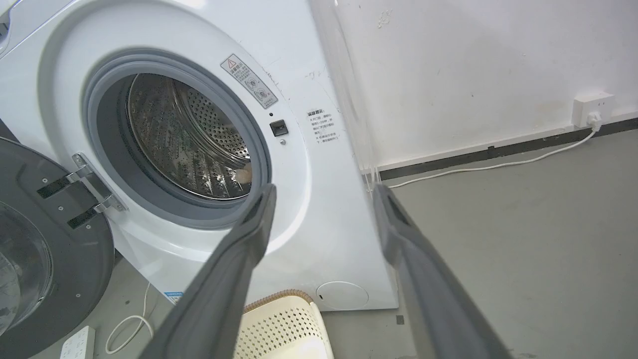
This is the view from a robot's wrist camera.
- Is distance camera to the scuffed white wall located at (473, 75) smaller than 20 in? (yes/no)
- no
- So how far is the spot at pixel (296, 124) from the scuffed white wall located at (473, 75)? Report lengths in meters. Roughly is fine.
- 0.68 m
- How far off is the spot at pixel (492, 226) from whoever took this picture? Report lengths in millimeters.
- 648 mm
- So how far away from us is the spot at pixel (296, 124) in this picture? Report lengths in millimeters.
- 349 mm
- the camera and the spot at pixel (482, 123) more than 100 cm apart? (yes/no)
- no
